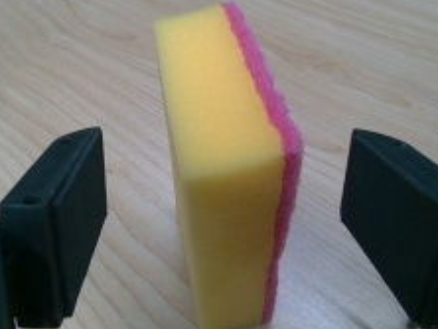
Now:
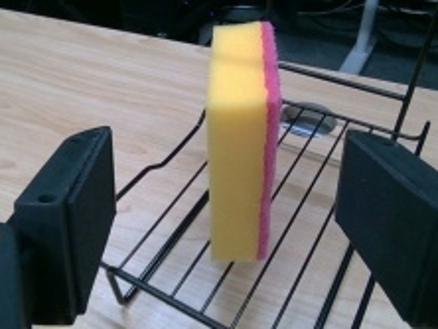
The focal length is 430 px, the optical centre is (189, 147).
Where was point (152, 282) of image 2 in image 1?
out of view
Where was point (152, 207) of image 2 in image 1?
hidden
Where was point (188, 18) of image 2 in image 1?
out of view
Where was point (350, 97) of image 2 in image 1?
out of view
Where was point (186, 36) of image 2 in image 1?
out of view
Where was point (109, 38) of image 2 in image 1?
out of view
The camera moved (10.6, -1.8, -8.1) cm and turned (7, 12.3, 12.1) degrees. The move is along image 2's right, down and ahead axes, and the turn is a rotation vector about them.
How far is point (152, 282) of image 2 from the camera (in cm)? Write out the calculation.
In image 1: out of view, so can't triangulate
Depth ≈ 26.9 cm
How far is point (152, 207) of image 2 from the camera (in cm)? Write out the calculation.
In image 1: hidden, so can't triangulate
Depth ≈ 31.6 cm
